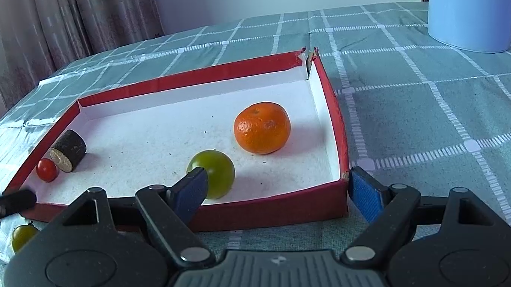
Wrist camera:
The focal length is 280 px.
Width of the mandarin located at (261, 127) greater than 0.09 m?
No
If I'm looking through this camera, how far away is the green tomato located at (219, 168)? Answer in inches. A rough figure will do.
7 in, roughly.
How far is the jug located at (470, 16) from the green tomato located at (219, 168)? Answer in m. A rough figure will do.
Somewhere around 0.37 m.
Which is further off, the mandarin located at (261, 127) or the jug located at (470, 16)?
The jug is further away.
